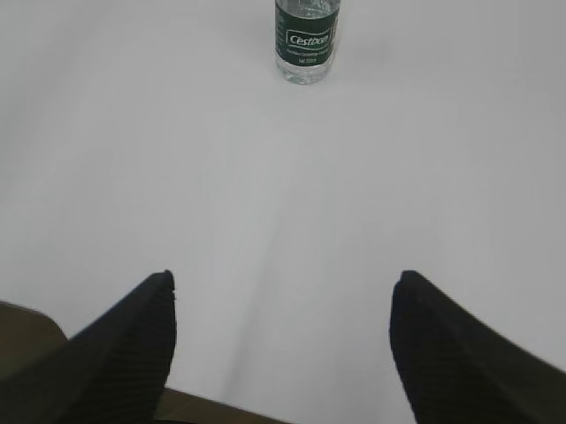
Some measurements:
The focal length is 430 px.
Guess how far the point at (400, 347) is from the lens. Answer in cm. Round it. 11 centimetres
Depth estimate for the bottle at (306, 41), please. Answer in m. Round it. 0.40 metres
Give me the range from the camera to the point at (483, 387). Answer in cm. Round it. 7 centimetres
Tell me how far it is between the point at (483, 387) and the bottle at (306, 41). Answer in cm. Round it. 37 centimetres
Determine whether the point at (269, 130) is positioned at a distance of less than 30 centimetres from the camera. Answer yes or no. no
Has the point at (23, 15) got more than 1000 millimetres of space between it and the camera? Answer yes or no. no
